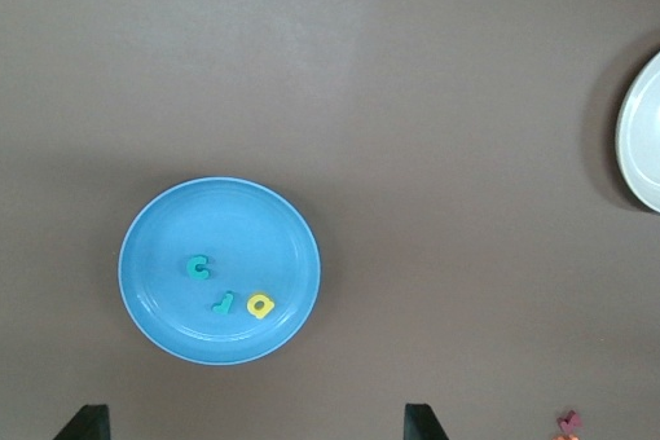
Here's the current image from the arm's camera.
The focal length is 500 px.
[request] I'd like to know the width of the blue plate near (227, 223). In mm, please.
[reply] Something like 198 mm.
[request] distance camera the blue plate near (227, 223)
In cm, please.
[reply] Estimated at 50.6 cm.
